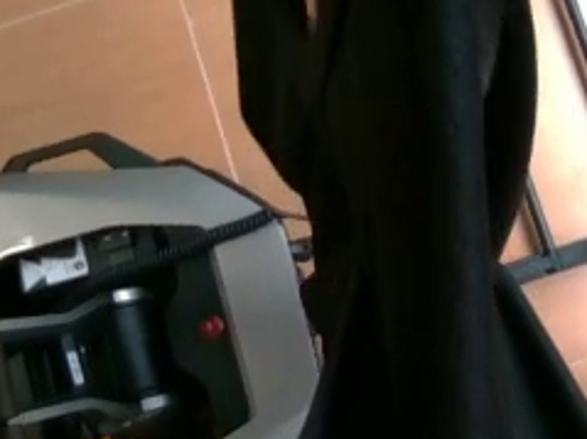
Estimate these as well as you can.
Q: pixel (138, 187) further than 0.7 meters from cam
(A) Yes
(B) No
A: (A)
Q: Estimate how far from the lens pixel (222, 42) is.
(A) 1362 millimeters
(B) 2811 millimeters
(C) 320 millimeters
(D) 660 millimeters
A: (A)
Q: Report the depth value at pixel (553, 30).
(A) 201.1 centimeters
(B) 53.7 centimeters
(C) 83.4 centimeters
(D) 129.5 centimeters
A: (D)
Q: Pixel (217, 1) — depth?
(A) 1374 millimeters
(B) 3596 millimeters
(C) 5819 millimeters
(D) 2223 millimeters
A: (A)
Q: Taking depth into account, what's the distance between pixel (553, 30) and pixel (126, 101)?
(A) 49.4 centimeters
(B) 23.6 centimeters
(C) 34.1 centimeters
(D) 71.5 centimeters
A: (D)
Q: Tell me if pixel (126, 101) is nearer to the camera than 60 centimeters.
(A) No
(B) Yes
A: (A)
